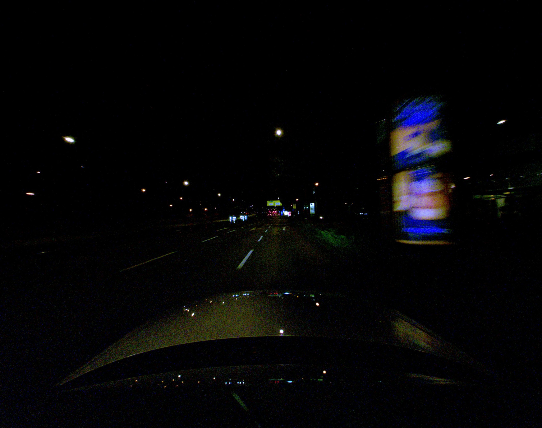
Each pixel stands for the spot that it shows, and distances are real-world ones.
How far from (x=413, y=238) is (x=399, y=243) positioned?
0.31 m

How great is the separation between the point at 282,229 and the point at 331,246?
38.8 feet

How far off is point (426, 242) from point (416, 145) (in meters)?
2.20

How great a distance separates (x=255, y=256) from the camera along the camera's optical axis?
296 inches

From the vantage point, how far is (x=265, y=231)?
61.1 ft

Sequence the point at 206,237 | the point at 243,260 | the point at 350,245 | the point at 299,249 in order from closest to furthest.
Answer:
the point at 243,260 < the point at 350,245 < the point at 299,249 < the point at 206,237

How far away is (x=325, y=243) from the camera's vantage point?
955cm

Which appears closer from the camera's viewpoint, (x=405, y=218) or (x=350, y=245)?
(x=405, y=218)

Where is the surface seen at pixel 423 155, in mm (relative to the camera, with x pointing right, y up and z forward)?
(3386, 1292, 4619)

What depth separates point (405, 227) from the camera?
4.81 m

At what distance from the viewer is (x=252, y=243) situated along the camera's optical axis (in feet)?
36.0

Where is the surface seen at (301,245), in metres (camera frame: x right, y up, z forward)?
(1.33, -1.57, 9.91)

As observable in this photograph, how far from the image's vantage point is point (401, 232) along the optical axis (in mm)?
4906

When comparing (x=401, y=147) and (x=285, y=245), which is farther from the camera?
(x=285, y=245)

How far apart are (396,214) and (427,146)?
1.64 m

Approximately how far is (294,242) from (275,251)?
2806mm

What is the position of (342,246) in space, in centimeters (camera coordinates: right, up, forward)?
(268, -134, 804)

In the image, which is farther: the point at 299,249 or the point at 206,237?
the point at 206,237

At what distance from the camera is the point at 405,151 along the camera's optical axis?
4.82 meters

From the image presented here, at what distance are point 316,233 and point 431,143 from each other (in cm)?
968

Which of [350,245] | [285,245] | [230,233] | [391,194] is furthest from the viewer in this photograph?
[230,233]

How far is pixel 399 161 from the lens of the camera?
4910mm

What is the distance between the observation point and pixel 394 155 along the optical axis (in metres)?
4.99
